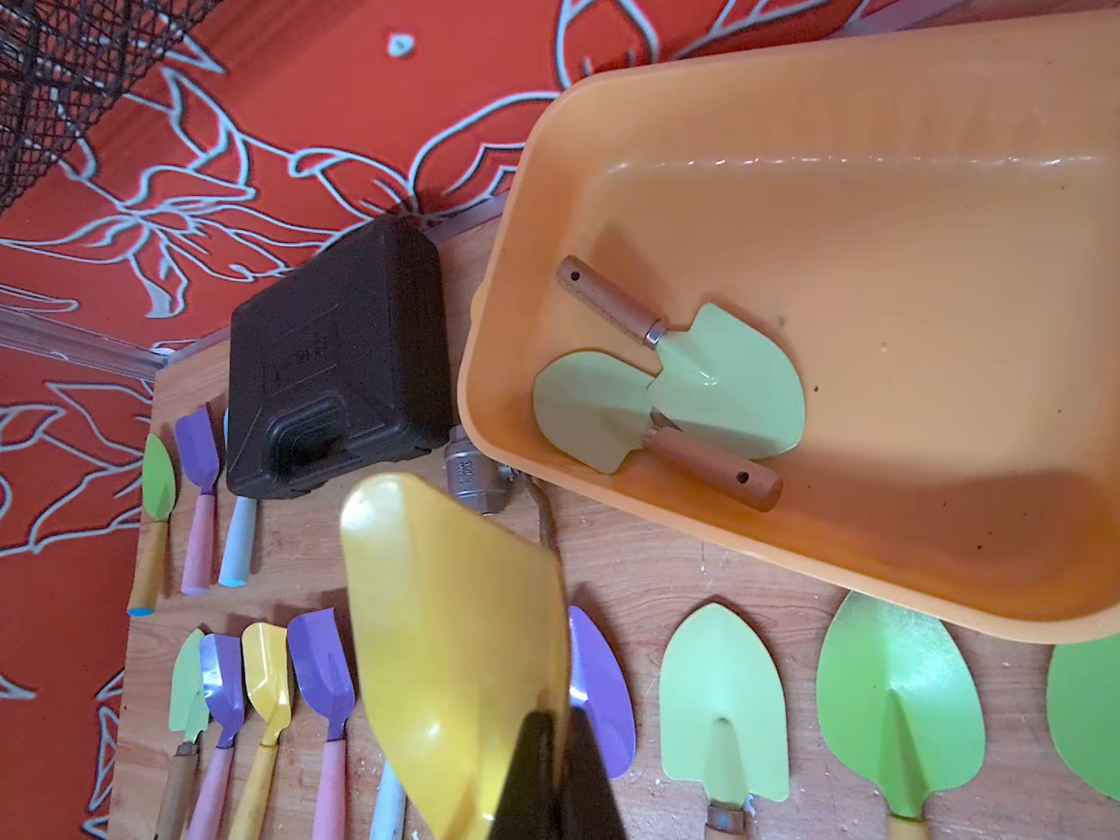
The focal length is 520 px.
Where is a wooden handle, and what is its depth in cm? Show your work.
Location: (738, 477)
Edge pixels: (648, 431), (779, 497)
Size in pixels = sqrt((779 - 648)^2 + (497 - 431)^2) = 147 px
Physical size: about 8.9 cm
Distance = focal length * physical size / size in pixels = 520 * 8.9 / 147 = 31.5 cm
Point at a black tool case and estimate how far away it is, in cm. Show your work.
Location: (339, 358)
Edge pixels: (320, 253), (343, 473)
Size in pixels = sqrt((343 - 320)^2 + (473 - 253)^2) = 221 px
Physical size: about 18.8 cm
Distance = focal length * physical size / size in pixels = 520 * 18.8 / 221 = 44.2 cm
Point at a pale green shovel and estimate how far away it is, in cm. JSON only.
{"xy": [897, 691], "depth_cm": 26.7}
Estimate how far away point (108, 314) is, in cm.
63.8
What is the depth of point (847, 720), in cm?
27.4
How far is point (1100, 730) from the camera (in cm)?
22.9
